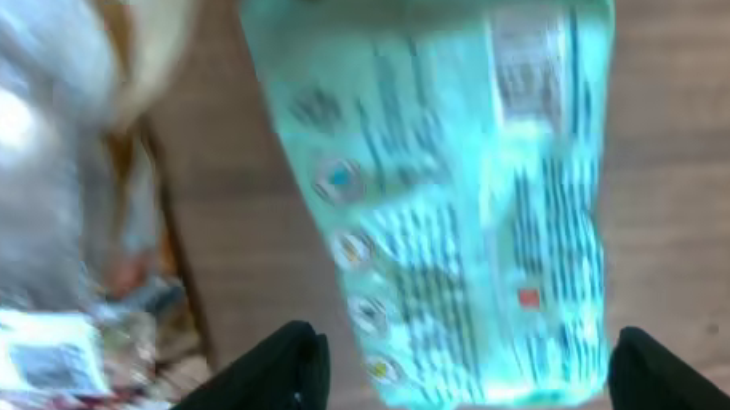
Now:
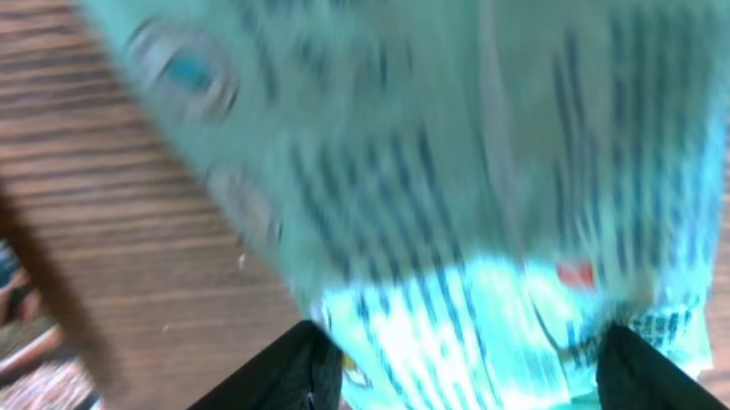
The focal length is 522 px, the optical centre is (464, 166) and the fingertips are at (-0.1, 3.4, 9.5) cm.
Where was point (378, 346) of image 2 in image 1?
[409, 350]
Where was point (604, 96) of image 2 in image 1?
[540, 197]
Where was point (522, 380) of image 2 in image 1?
[499, 377]
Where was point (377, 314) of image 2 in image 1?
[414, 325]
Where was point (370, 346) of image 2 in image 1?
[404, 350]
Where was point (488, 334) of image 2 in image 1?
[479, 341]
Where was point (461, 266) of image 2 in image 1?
[465, 292]
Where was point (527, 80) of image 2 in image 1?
[505, 186]
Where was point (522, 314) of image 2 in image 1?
[499, 327]
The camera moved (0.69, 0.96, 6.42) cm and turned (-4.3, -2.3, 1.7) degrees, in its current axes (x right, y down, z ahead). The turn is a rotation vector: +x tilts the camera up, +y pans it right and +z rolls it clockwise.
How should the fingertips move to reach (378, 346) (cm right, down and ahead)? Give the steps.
In image 1: (409, 350)
Lens distortion: small
With the camera's turn undone = (409, 350) rotated by (4.3, 2.3, -1.7) degrees = (436, 308)
Disparity in x = 436 − 378 = 58 px
Pixels from centre = 436 − 464 = -28 px
Depth = (focal length × move right − pixels from centre × move ahead) / disparity = (522 × 0.69 − (-28) × 6.42) / 58 = (360.18 − (-179.76)) / 58 = 539.94 / 58 = 9.3 cm
Right of the camera = (x − centre x) × depth / focal length = (378 − 464) × 9.3 / 522 = -1.5 cm
Down from the camera = (y − centre y) × depth / focal length = (346 − 166) × 9.3 / 522 = 3.2 cm
From the fingertips = (right, down, depth) − fingertips = (-1.5, 3.2, 9.3) − (-0.1, 3.4, 9.5) = (-1.4, -0.2, -0.2) cm
Is that point where the fingertips would close? yes
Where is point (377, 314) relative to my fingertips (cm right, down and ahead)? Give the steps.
In image 1: (414, 325)
Lens distortion: small
With the camera's turn undone = (414, 325) rotated by (4.3, 2.3, -1.7) degrees = (440, 284)
Disparity in x = 440 − 377 = 63 px
Pixels from centre = 440 − 464 = -24 px
Depth = (focal length × move right − pixels from centre × move ahead) / disparity = (522 × 0.69 − (-24) × 6.42) / 63 = (360.18 − (-154.08)) / 63 = 514.26 / 63 = 8.2 cm
Right of the camera = (x − centre x) × depth / focal length = (377 − 464) × 8.2 / 522 = -1.4 cm
Down from the camera = (y − centre y) × depth / focal length = (314 − 166) × 8.2 / 522 = 2.3 cm
From the fingertips = (right, down, depth) − fingertips = (-1.4, 2.3, 8.2) − (-0.1, 3.4, 9.5) = (-1.3, -1.1, -1.3) cm
Is that point where the fingertips would close? maybe
